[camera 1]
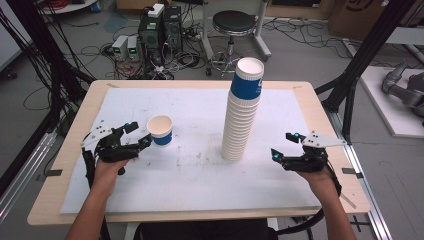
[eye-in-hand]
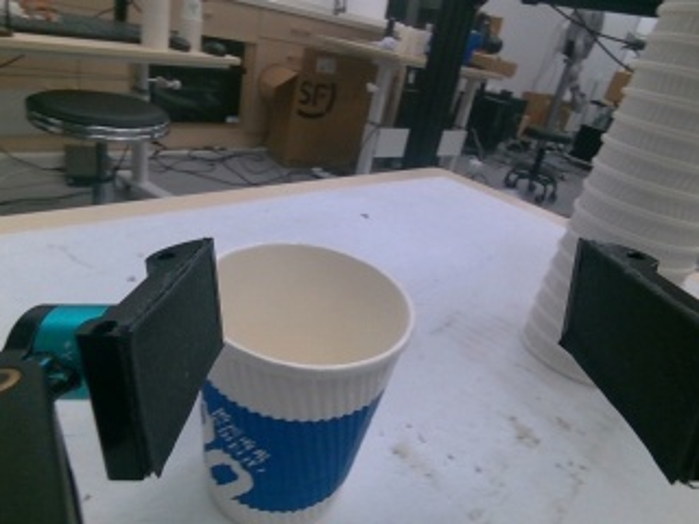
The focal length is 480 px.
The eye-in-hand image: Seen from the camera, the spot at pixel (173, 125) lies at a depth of 254.8 cm.
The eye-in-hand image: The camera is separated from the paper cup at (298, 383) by 13.5 cm.
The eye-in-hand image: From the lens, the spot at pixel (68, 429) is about 20.6 cm away.
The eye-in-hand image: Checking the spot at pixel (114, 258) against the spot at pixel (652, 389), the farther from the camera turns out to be the spot at pixel (114, 258).
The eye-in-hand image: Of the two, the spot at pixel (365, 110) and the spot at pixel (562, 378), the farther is the spot at pixel (365, 110).
